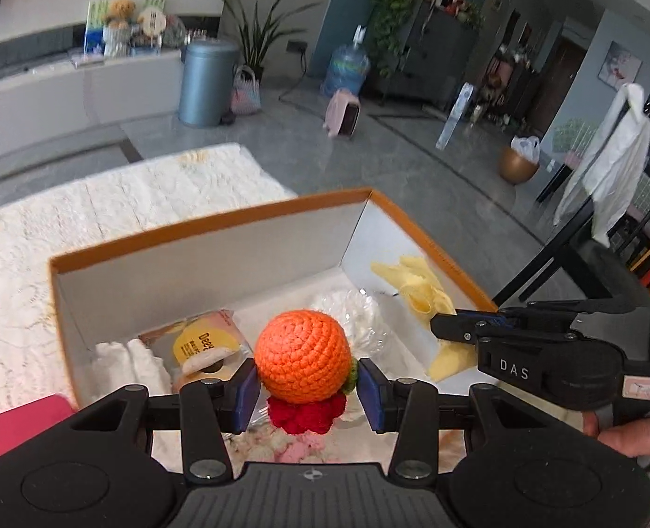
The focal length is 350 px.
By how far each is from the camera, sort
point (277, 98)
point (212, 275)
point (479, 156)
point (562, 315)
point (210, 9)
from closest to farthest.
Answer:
1. point (562, 315)
2. point (212, 275)
3. point (210, 9)
4. point (277, 98)
5. point (479, 156)

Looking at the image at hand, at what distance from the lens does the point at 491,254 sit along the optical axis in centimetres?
142.2

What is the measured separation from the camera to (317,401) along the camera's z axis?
12.4cm

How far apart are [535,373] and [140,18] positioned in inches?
72.14

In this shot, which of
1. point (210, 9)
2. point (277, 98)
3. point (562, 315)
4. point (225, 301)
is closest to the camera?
point (562, 315)

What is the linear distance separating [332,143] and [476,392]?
1.711 meters

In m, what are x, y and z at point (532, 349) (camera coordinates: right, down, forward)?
(0.097, 0.038, 0.139)

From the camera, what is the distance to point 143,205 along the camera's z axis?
1.263 feet

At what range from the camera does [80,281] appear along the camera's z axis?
188 mm

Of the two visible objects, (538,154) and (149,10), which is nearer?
(149,10)

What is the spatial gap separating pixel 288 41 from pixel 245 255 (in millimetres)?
2165

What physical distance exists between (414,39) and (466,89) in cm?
96.3

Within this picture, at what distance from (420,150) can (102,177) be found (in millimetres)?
1941

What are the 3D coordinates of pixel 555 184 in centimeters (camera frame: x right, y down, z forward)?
(175.5, -62.9, 220.6)

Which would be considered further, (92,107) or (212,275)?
(92,107)

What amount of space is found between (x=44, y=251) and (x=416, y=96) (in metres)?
3.014

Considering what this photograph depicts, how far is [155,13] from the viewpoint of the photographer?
1.200 metres

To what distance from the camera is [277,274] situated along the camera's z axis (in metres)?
0.334

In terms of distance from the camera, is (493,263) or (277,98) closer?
(493,263)

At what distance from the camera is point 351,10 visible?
195.2 centimetres

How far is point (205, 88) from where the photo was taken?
4.361ft

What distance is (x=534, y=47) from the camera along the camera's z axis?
3743 millimetres

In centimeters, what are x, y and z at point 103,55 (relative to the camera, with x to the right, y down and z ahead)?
(-98.4, -97.0, 113.7)
